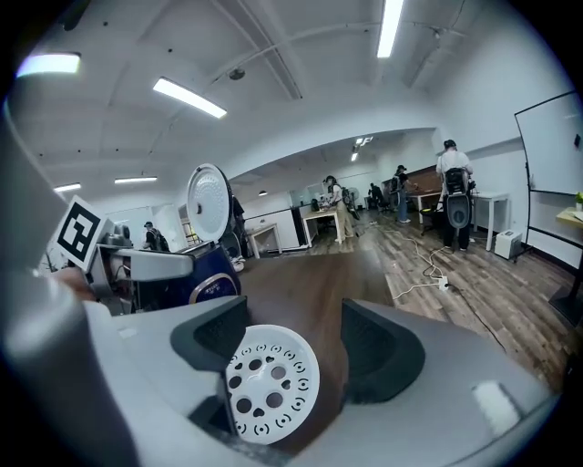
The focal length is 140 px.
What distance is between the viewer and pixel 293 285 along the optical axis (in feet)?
1.509

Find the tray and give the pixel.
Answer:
(271, 382)

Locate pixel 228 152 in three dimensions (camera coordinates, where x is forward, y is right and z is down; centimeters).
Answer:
(309.1, -172.6, -204.8)

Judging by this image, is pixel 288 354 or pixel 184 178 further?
pixel 184 178

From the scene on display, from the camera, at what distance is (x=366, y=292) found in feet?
1.084

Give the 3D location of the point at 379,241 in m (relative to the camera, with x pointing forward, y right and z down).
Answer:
(2.451, 1.660, 0.189)

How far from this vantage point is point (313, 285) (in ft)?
1.419

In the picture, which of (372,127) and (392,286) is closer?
(392,286)

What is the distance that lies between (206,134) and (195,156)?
77.3cm

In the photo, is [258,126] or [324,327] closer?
[324,327]

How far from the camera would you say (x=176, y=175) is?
370.6cm

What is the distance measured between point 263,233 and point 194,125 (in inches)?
126.70

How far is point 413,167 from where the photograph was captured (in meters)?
2.937

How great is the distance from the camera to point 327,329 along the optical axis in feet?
0.834

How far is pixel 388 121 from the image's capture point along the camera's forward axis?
6.233 feet

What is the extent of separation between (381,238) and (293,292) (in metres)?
2.800

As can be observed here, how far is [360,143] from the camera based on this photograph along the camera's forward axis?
13.174ft

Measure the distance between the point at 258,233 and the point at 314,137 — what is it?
2221 mm
